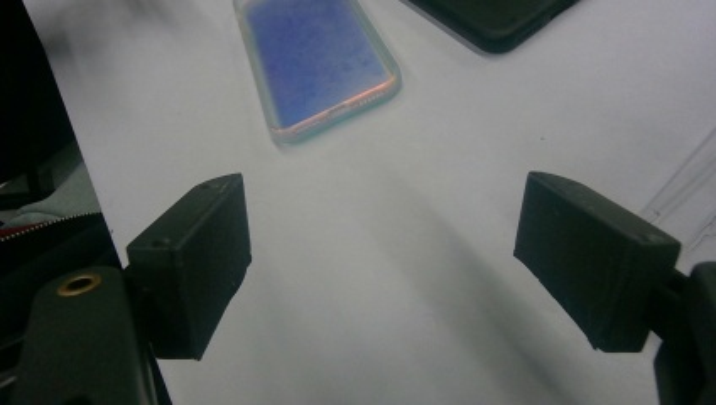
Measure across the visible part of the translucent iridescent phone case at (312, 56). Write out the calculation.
Actual size ~ 8.0 cm
Edges: (253, 74), (379, 37)
Size in pixels = sqrt((379 - 253)**2 + (74 - 37)**2) = 131 px
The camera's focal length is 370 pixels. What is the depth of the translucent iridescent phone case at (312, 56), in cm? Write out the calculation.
Distance = focal length * actual size / size in pixels = 370 * 8.0 / 131 = 22.6 cm
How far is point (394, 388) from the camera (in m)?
0.126
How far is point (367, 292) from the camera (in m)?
0.145
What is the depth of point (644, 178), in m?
0.133
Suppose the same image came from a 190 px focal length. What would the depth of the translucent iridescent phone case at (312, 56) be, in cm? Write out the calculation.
Distance = focal length * actual size / size in pixels = 190 * 8.0 / 131 = 11.6 cm
